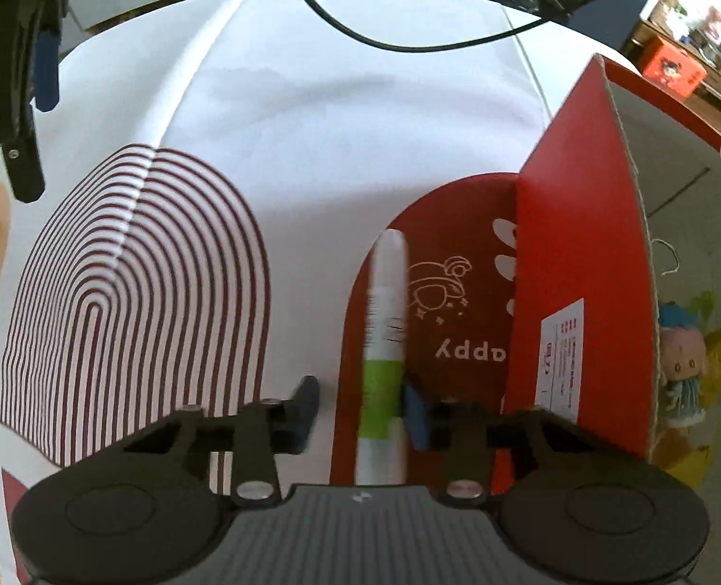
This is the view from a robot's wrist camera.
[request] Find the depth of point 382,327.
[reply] 5 in
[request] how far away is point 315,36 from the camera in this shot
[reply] 9 in
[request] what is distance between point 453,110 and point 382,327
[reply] 6 in
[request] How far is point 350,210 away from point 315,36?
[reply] 7 in
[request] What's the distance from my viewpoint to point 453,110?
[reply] 8 in
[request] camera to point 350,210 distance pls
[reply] 7 in
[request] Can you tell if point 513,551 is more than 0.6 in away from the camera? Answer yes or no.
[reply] Yes
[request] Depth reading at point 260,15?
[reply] 10 in
